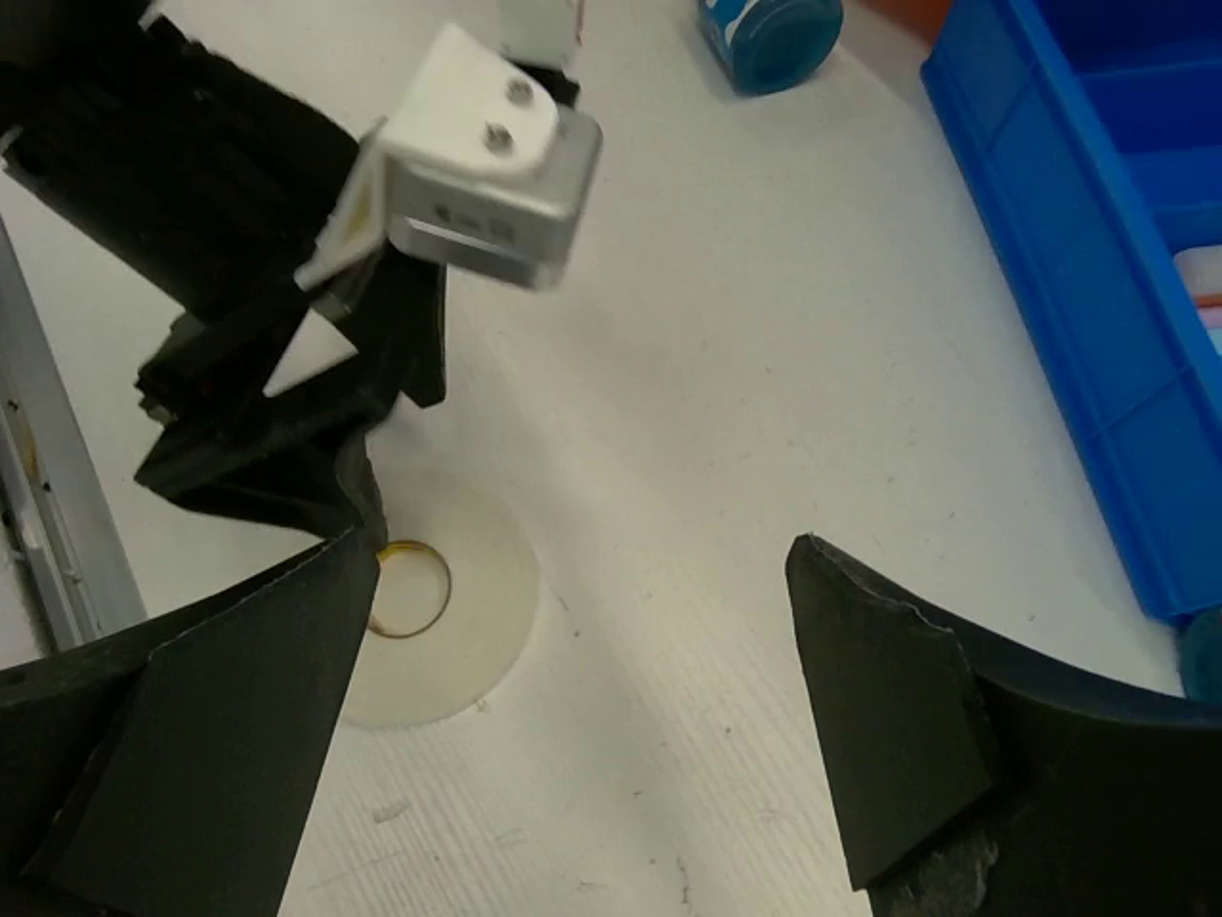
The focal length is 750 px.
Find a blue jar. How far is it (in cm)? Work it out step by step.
Position in the image: (770, 42)
Opposite edges: (713, 47), (831, 47)
Size in pixels = 831 - 713 = 118 px
Physical size ≈ 6.6 cm
Depth = focal length × physical size / size in pixels = 750 × 6.6 / 118 = 41.9 cm
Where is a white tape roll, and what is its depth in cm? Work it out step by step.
Position in the image: (417, 679)
Opposite edges: (429, 721), (468, 487)
Size in pixels = √((468 - 429)² + (721 - 487)²) = 237 px
Physical size ≈ 10.1 cm
Depth = focal length × physical size / size in pixels = 750 × 10.1 / 237 = 32.0 cm
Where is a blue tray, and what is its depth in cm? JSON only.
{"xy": [1079, 106], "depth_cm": 31.8}
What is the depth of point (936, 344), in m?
0.369
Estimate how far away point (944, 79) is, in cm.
41.3
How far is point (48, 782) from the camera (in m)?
0.065
